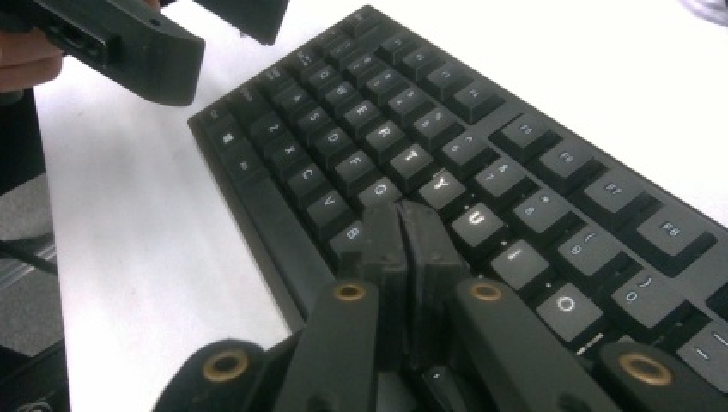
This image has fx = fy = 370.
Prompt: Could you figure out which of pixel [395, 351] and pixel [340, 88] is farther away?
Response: pixel [340, 88]

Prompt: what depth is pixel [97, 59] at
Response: approx. 0.101 metres

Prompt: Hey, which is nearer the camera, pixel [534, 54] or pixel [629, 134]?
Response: pixel [629, 134]

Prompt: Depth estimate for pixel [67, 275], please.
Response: approx. 0.187 metres

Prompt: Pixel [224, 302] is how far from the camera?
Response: approx. 0.158 metres

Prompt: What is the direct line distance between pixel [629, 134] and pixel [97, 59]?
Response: approx. 0.195 metres

